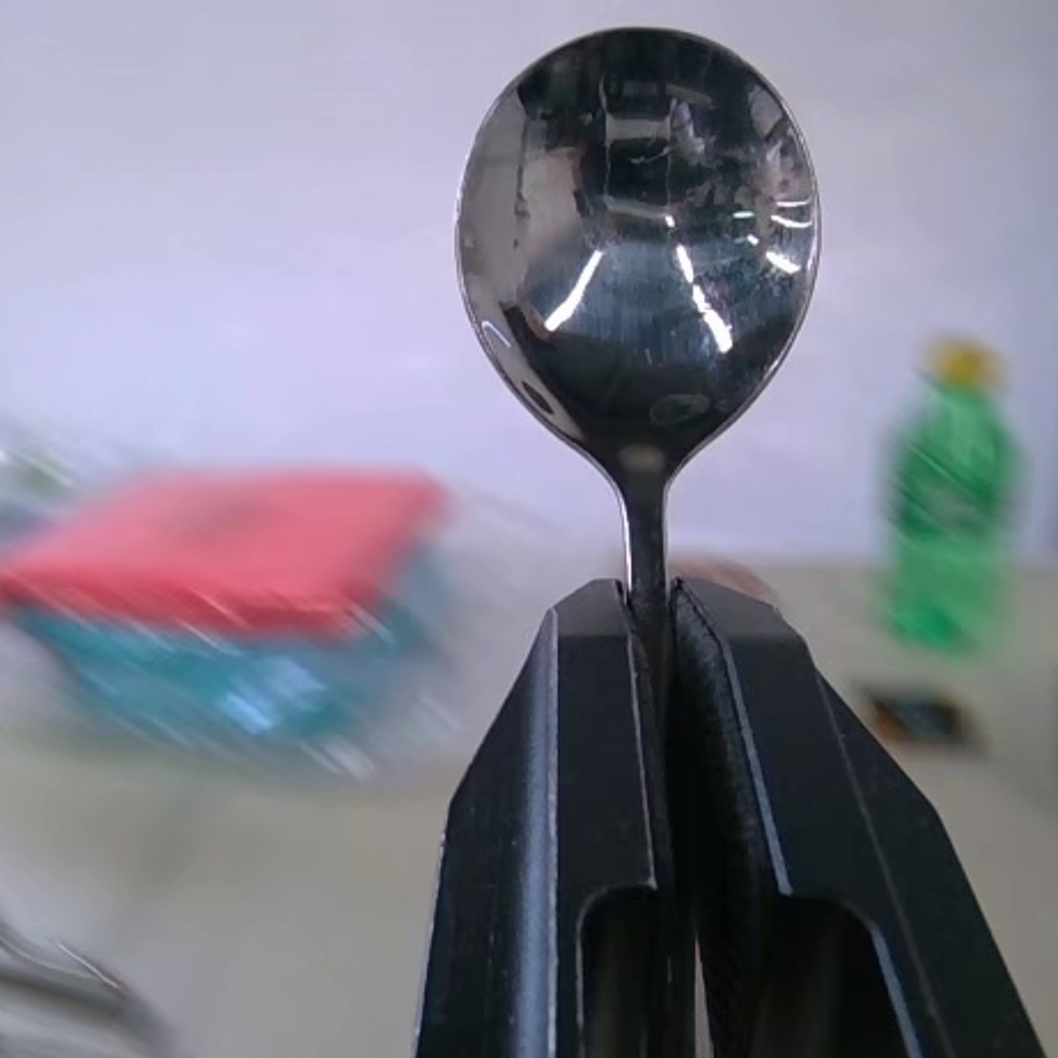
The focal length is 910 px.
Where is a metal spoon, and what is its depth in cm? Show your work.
Pixel: (639, 216)
Edge pixels: (461, 287), (754, 397)
Span in pixels = sqrt((754 - 461)^2 + (397 - 287)^2) = 313 px
Physical span: about 3.8 cm
Depth = focal length * physical span / span in pixels = 910 * 3.8 / 313 = 11.0 cm
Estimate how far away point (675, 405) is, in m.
0.106
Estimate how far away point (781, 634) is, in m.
0.078
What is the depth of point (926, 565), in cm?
48.0
